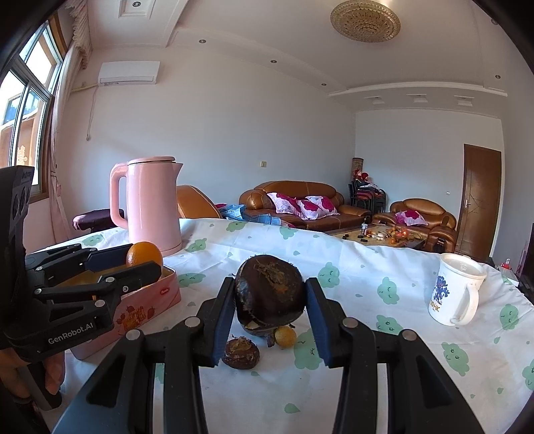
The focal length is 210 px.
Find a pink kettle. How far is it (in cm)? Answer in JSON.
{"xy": [153, 220], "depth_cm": 40.6}
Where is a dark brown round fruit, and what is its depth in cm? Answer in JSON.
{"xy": [269, 286], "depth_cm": 10.3}
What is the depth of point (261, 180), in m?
3.052
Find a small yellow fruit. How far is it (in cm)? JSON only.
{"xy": [284, 335], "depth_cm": 20.8}
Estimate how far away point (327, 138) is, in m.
3.686
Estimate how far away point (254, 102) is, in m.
2.657
